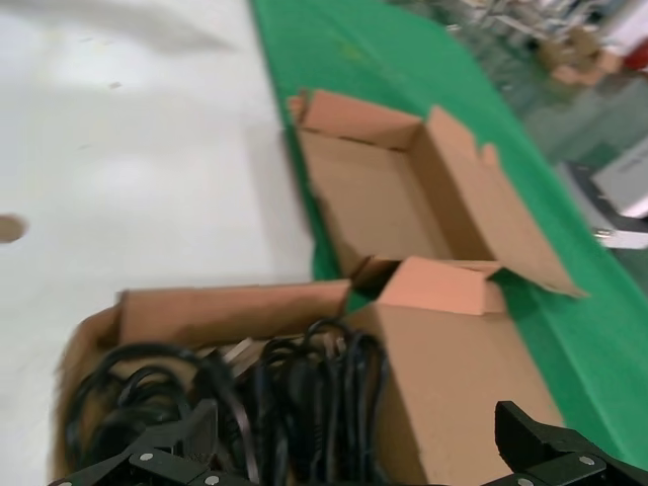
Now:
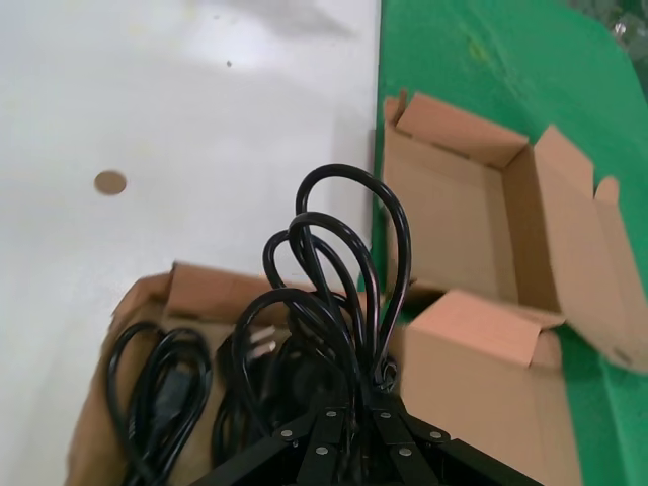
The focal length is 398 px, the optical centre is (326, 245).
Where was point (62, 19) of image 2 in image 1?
out of view
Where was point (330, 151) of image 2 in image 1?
[246, 157]
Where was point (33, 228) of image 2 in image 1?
out of view
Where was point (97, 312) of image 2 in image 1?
[27, 382]
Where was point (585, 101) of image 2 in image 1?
[448, 86]
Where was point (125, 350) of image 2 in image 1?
[81, 412]
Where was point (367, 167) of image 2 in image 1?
[287, 167]
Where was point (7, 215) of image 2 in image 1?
out of view
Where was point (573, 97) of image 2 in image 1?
[438, 84]
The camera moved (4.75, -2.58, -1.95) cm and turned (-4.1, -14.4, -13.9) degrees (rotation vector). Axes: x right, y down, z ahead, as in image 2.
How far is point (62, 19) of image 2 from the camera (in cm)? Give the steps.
Same point in image 1: out of view, so can't triangulate
Depth by eye ~ 42.0 cm
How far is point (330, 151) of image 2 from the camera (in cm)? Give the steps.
Same point in image 1: (246, 157)
Lens distortion: small
Without the rotation = (246, 157) rotated by (4.1, 14.4, 13.9) degrees = (373, 123)
Shift in x = 373 - 330 = 43 px
Pixels from centre = 373 - 326 = 47 px
Depth = (focal length * move right - pixels from centre * move ahead) / shift = (398 * 4.75 - 47 * (-1.95)) / 43 = (1890.5 - (-91.65)) / 43 = 1982.15 / 43 = 46.1 cm
